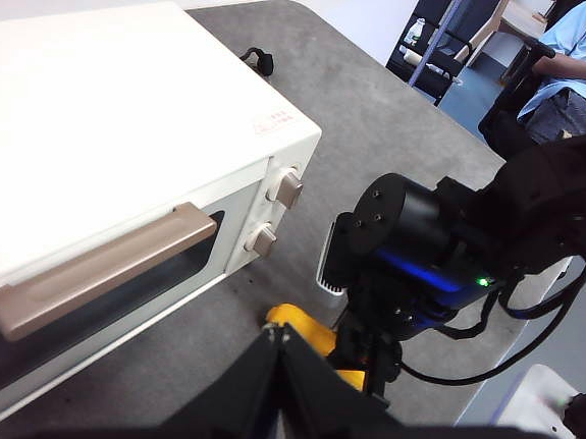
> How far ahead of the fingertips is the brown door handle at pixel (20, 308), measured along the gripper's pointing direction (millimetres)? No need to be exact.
99 millimeters
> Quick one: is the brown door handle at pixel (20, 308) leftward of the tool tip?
Yes
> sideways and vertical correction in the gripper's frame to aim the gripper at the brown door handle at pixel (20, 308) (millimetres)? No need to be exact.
Left 128 millimeters / down 39 millimeters
